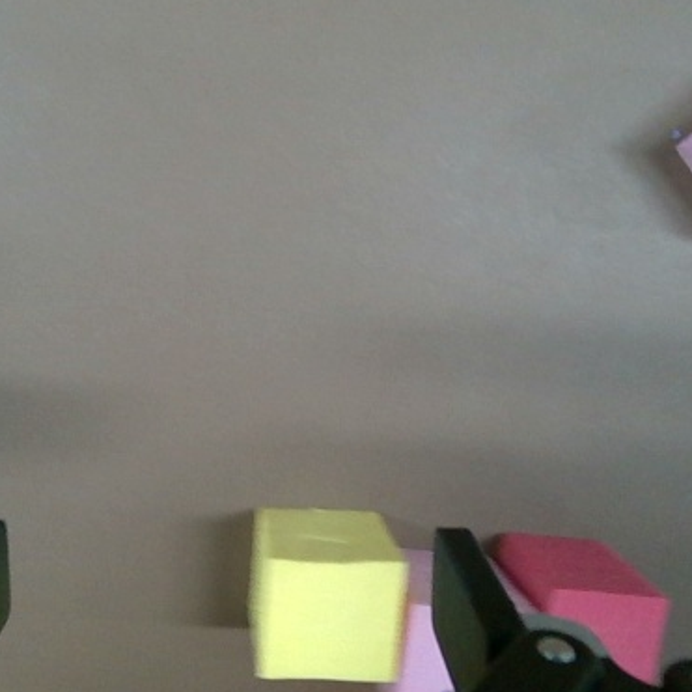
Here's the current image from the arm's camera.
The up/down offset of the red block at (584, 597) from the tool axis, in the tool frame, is 0.098 m down.
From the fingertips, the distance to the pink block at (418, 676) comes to 0.225 m.
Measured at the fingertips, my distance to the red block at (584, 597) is 0.252 m.
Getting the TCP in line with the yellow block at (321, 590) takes 0.035 m to the right and 0.087 m down.
